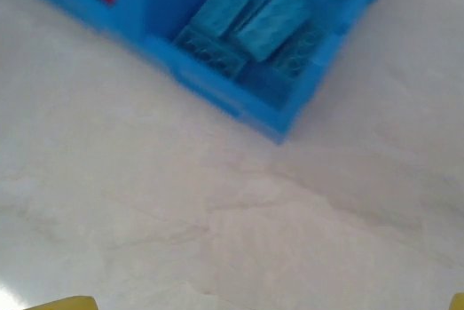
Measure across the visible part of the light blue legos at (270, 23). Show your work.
Real size ~ 3.3 cm
Edge pixels: (259, 11), (285, 39)
Apparent size = sqrt((285 - 259)**2 + (39 - 11)**2) = 38 px
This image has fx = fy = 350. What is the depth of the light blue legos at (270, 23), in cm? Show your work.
Distance from the camera = focal length * real size / apparent size = 350 * 3.3 / 38 = 30.4 cm
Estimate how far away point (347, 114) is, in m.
0.344
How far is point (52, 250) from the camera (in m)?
0.296
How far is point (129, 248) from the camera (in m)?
0.302
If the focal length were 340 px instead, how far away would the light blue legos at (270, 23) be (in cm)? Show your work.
Distance from the camera = focal length * real size / apparent size = 340 * 3.3 / 38 = 29.5 cm
